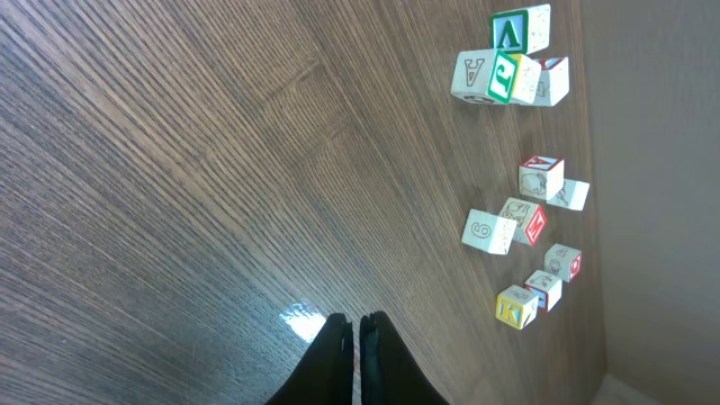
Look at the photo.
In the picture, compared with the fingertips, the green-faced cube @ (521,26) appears higher.
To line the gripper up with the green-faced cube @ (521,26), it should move 11 centimetres to the right and 7 centimetres up.
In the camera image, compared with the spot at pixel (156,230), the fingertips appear lower.
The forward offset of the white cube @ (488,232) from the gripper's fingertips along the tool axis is 18 centimetres.
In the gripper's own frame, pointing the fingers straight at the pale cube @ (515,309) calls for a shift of 16 centimetres to the right and 19 centimetres down.
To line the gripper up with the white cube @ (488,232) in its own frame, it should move 10 centimetres to the right and 8 centimetres down.
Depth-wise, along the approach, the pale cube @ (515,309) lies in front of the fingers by 21 centimetres.
